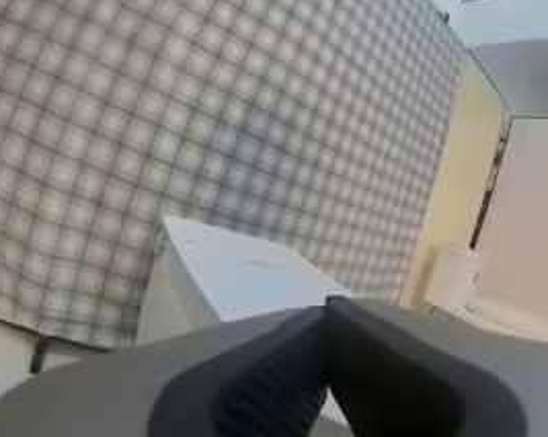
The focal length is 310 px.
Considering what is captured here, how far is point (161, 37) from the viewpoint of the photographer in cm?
72.4

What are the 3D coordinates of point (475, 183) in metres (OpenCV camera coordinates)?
(1.351, -0.196, 1.825)

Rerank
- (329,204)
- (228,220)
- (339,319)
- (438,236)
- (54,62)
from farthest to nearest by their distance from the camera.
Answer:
(438,236)
(329,204)
(228,220)
(54,62)
(339,319)

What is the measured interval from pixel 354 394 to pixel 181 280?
1.541ft

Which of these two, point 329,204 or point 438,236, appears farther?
point 438,236

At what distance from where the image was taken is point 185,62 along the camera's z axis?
0.77 meters

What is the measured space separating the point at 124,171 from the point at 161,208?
13.8 cm

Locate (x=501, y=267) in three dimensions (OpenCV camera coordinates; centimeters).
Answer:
(153.6, 40.0, 181.8)

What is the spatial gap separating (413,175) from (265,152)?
836mm

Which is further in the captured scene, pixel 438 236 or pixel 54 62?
pixel 438 236

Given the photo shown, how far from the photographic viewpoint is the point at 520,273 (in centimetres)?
170.4

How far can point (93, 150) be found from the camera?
28.81 inches

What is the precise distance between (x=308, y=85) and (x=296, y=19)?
8.76 inches

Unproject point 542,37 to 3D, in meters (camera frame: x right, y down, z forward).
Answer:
(2.265, -1.453, 1.739)

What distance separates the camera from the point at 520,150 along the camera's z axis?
74.30 inches

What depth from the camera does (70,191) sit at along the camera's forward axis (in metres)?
0.73

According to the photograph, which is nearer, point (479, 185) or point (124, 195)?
point (124, 195)

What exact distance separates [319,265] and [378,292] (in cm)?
45.3

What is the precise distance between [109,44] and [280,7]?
1.695 feet

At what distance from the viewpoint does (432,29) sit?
124.5 centimetres

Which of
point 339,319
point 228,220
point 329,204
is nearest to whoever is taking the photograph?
point 339,319

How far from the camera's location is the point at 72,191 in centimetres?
73.2

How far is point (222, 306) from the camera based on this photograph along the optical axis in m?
0.43
